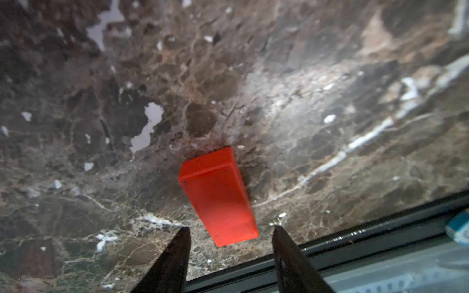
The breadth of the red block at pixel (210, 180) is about 0.030 m.
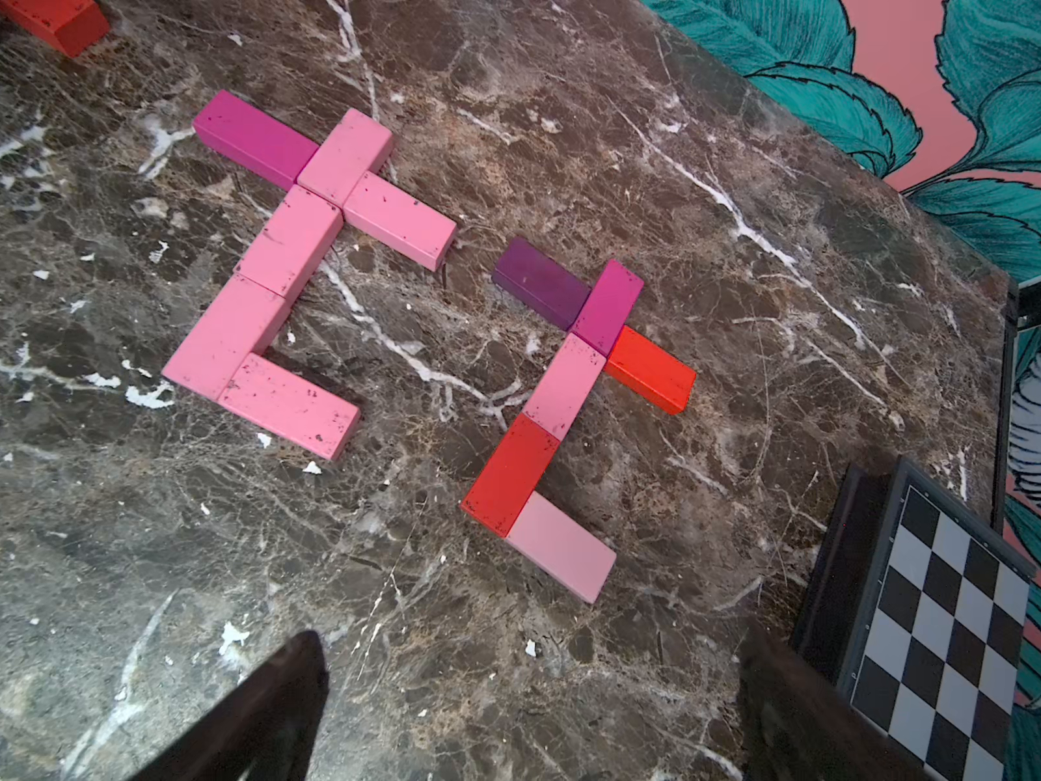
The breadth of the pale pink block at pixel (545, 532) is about 0.030 m.
